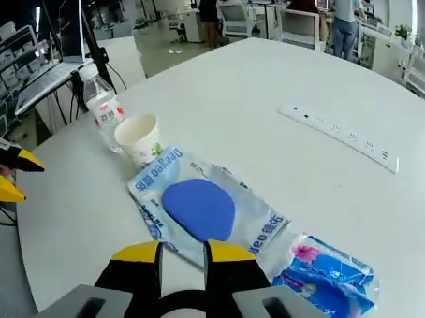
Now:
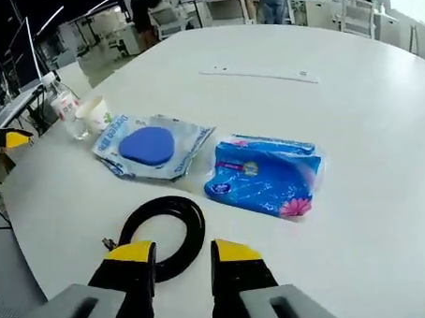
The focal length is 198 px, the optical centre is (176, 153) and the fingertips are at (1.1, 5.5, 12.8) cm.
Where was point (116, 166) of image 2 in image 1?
[155, 222]
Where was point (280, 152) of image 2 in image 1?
[343, 284]
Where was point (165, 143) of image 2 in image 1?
[222, 215]
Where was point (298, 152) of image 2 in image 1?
[356, 281]
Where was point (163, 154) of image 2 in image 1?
[217, 233]
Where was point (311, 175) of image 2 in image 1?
[357, 314]
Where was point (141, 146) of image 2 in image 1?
[192, 207]
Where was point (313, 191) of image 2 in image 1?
out of view
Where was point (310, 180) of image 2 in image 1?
[354, 317]
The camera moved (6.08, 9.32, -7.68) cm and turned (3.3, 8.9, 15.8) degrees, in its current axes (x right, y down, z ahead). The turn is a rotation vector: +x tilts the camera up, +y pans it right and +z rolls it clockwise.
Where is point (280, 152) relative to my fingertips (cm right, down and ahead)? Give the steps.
Same point in image 1: (343, 284)
Lens distortion: too large to triangulate
Depth by eye ≈ 20.9 cm
Right of the camera ≈ 12.1 cm
Down from the camera ≈ -0.1 cm
From the fingertips = (right, down, depth) - fingertips = (12.1, -0.1, 20.9) - (1.1, 5.5, 12.8) = (11.0, -5.6, 8.1) cm
If I closed now, would that point be between the fingertips? no
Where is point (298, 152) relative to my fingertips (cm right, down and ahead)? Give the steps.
Same point in image 1: (356, 281)
Lens distortion: too large to triangulate
Depth by eye ≈ 20.4 cm
Right of the camera ≈ 14.5 cm
Down from the camera ≈ -0.1 cm
From the fingertips = (right, down, depth) - fingertips = (14.5, -0.1, 20.4) - (1.1, 5.5, 12.8) = (13.4, -5.6, 7.6) cm
If I closed now, would that point be between the fingertips? no
